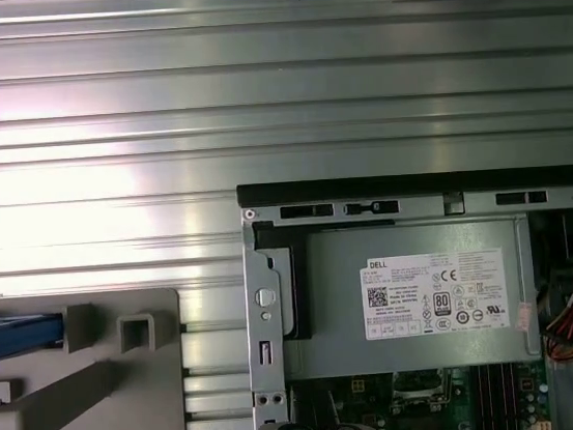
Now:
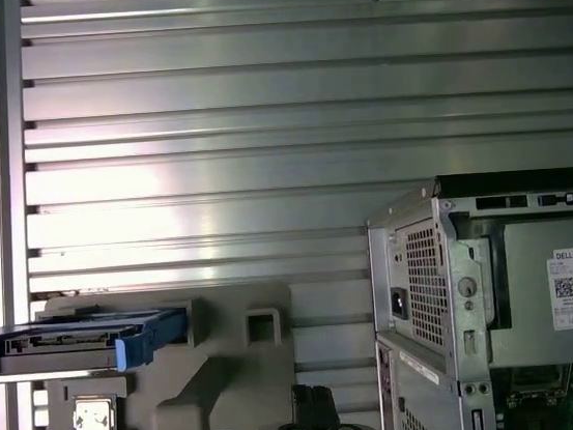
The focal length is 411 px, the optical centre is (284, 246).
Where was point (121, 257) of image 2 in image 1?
[14, 262]
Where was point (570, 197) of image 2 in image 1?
[376, 206]
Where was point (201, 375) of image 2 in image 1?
[65, 381]
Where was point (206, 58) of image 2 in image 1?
[101, 64]
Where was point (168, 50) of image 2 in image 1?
[63, 56]
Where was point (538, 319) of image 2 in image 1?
[349, 329]
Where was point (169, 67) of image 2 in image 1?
[64, 74]
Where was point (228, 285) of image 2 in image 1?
[117, 290]
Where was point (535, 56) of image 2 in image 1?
[430, 61]
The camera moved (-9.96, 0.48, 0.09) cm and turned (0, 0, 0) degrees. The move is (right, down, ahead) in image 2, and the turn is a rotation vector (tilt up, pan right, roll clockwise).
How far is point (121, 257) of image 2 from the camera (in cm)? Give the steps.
Same point in image 1: (14, 262)
Lens distortion: small
With the camera's turn undone = (14, 262) rotated by (0, 0, 0) degrees = (14, 262)
Disparity in x = 14 - 121 = -107 px
Pixels from centre = 14 - 284 = -270 px
Depth = (focal length · move right - pixels from centre · move ahead) / disparity = (411 · (-9.96) - (-270) · 0.09) / (-107) = (-4093.56 - (-24.3)) / (-107) = -4069.26 / (-107) = 38.0 cm
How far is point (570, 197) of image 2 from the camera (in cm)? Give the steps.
Same point in image 1: (376, 206)
Lens distortion: small
With the camera's turn undone = (376, 206) rotated by (0, 0, 0) degrees = (376, 206)
Disparity in x = 376 - 570 = -194 px
Pixels from centre = 376 - 284 = 92 px
Depth = (focal length · move right - pixels from centre · move ahead) / disparity = (411 · (-9.96) - 92 · 0.09) / (-194) = (-4093.56 - 8.28) / (-194) = -4101.84 / (-194) = 21.1 cm
